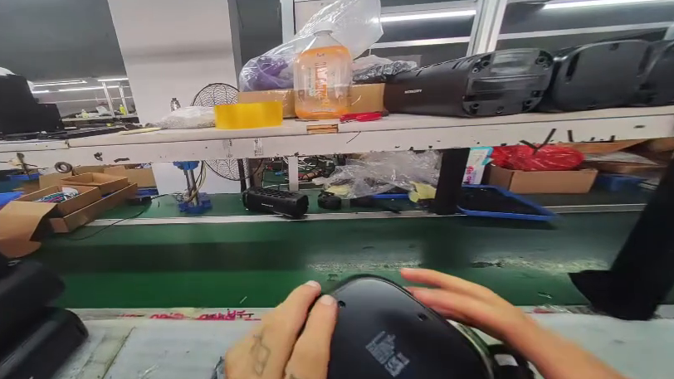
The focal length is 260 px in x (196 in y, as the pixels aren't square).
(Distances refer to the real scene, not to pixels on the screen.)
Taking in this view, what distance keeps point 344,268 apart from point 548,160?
1127mm

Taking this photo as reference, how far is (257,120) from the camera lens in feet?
1.22

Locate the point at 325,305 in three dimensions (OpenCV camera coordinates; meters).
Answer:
(-0.010, 0.101, 0.188)

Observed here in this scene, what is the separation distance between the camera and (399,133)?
40.3cm

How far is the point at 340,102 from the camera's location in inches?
17.75

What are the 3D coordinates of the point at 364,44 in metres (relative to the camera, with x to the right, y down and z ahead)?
(0.062, -0.433, 0.600)

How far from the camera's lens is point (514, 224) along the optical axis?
3.544ft

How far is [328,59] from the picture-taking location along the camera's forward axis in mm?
413

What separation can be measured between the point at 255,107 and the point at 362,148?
0.18 meters

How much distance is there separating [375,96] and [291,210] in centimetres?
52.3

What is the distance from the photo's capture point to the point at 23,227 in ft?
1.98

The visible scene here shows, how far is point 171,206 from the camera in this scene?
97.7cm

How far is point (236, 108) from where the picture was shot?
35.7 cm

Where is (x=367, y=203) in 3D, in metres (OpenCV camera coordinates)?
(0.103, 0.069, 1.098)

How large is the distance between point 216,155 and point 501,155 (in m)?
1.31

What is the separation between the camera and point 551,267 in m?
0.82
